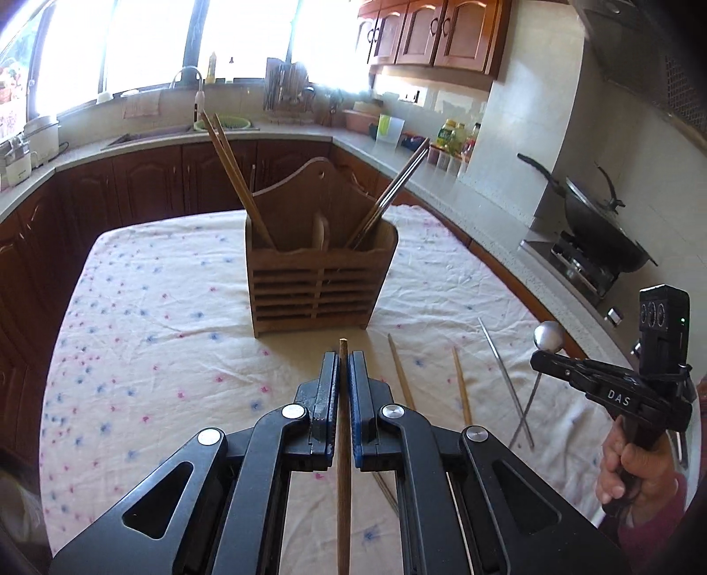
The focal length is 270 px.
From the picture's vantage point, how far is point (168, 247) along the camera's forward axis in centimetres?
39.8

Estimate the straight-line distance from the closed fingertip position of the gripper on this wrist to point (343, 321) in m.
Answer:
0.197

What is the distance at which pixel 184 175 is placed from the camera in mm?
1027

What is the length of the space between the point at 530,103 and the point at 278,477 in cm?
105.1

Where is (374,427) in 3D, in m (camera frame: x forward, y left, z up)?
(0.076, -0.011, -0.042)

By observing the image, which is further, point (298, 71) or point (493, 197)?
point (298, 71)

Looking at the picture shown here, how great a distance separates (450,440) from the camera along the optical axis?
68mm

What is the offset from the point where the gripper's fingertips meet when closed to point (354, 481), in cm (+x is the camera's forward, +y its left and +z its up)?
(6.8, -1.3, -13.4)

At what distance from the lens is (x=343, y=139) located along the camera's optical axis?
115.6cm

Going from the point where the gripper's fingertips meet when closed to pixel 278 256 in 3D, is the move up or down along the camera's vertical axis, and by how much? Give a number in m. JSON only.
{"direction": "up", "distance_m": 0.065}

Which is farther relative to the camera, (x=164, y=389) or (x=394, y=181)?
(x=394, y=181)

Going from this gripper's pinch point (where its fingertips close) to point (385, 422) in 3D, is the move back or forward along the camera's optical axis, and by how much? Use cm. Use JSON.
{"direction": "back", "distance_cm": 5.5}

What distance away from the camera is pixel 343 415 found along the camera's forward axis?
0.114 m

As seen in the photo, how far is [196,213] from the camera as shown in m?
1.179

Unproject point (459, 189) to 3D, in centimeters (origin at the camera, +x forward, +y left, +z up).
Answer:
(83.5, -41.4, 34.8)

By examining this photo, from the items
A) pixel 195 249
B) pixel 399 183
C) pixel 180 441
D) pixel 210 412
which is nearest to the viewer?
pixel 180 441

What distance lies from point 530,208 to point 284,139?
1.065m

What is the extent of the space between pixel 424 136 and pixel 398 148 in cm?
28.5

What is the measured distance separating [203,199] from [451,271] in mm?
1164

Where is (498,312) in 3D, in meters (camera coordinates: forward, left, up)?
(0.423, -0.279, -0.040)

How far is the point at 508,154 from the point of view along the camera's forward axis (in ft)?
2.356

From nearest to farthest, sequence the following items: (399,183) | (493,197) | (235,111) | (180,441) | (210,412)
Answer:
(180,441)
(210,412)
(399,183)
(493,197)
(235,111)

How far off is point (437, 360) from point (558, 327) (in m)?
0.161

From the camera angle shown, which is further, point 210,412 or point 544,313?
point 544,313

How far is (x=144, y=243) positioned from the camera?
0.394 metres

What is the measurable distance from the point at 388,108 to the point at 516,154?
1.251 m

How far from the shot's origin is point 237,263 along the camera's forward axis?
1.304 ft
